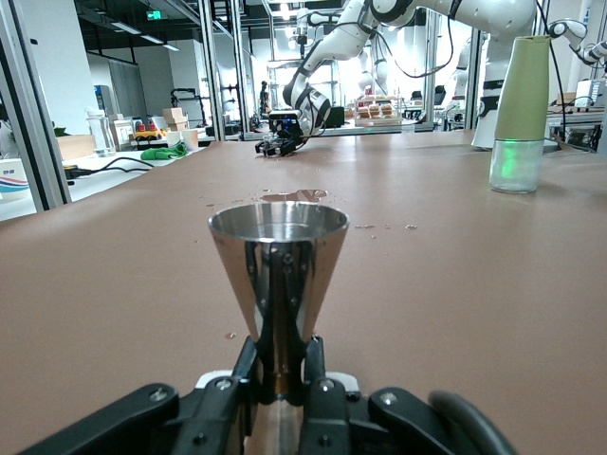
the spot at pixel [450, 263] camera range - 36.0 cm
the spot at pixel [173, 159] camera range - 136.5 cm
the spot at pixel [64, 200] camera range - 60.7 cm
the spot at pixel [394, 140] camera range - 142.7 cm
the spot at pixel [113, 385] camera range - 22.1 cm
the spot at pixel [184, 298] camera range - 32.0 cm
